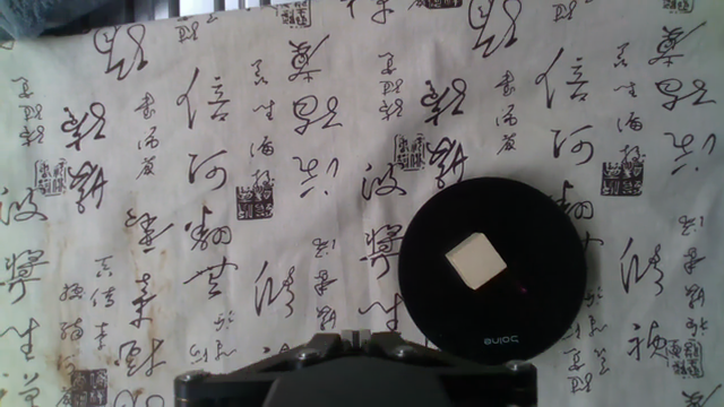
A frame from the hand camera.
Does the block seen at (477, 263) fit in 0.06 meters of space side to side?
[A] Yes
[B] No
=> [A]
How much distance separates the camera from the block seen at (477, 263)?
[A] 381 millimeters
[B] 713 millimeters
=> [A]
